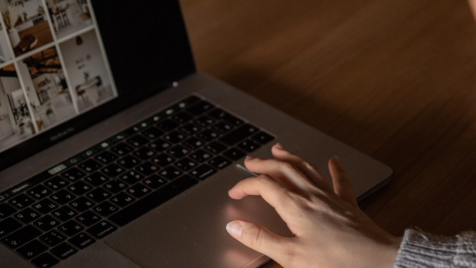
**Question:** How far from the camera would you say the keyboard key @ (152, 201) is?
[a] 7.1 in
[b] 19.6 in
[c] 32.5 in
[d] 11.8 in
**Answer:** [c] 32.5 in

